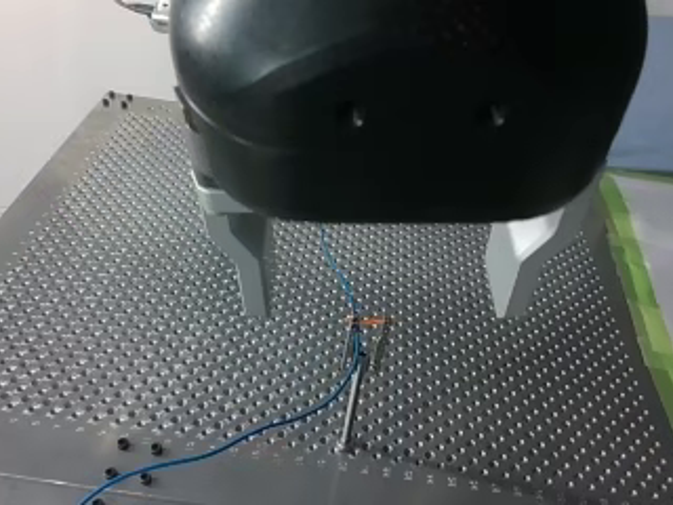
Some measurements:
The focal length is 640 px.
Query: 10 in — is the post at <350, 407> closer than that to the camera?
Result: no
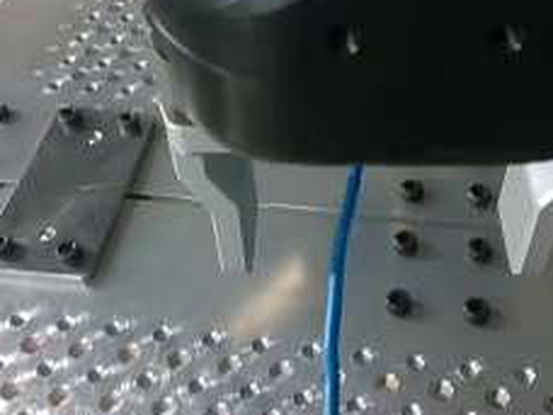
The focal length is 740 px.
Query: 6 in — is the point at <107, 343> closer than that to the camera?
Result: no
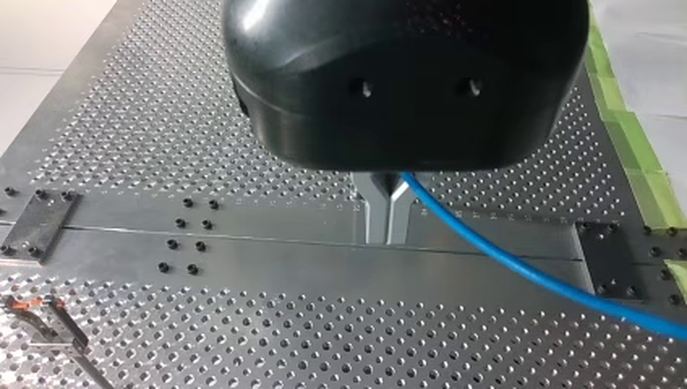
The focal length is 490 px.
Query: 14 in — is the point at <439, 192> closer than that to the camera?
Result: no
